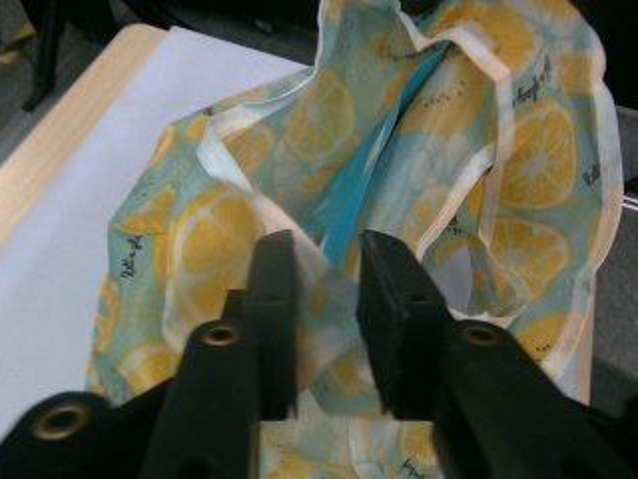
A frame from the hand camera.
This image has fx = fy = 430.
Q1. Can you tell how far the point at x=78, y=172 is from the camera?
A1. Approx. 40.2 centimetres.

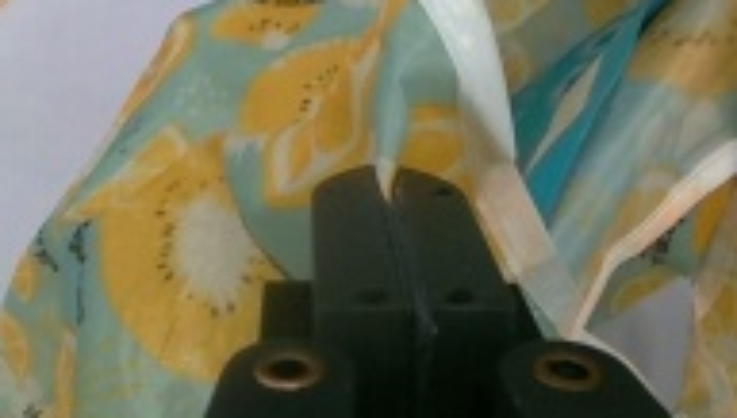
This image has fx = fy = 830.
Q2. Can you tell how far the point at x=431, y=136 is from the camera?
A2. Approx. 12.8 centimetres.

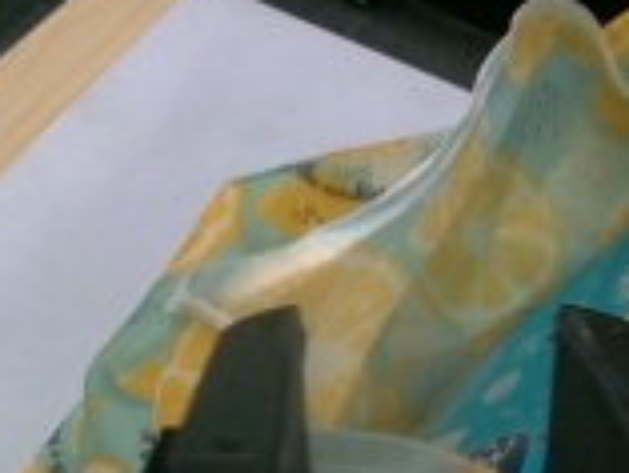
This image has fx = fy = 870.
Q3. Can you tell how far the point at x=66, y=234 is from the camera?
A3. Approx. 43.4 centimetres.

